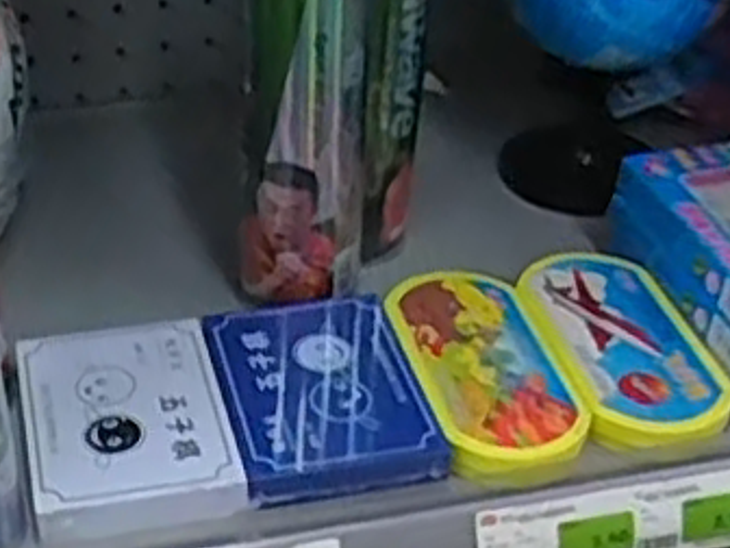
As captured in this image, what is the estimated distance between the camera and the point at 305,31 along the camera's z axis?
59.1 centimetres

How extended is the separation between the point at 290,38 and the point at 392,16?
7.1cm

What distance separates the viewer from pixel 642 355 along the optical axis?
2.102ft

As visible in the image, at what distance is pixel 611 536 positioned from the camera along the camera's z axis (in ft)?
1.966

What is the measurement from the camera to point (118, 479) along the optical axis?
1.793 feet

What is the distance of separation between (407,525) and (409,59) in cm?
24.8

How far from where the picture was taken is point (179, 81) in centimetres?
84.8

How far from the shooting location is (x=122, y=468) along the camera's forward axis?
0.551 m

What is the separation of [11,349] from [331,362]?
6.34 inches

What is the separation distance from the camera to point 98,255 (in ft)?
2.523

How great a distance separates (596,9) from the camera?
0.701m

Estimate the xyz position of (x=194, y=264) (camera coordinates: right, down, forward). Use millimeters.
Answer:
(-103, -6, 750)

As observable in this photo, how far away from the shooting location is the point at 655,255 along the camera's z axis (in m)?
0.696

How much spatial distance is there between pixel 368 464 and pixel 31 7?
40.7 centimetres

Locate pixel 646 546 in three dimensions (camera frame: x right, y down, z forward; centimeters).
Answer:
(13.6, 13.3, 60.8)

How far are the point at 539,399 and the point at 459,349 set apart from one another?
0.164 feet

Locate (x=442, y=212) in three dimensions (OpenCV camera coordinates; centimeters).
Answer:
(5.0, -4.0, 83.9)
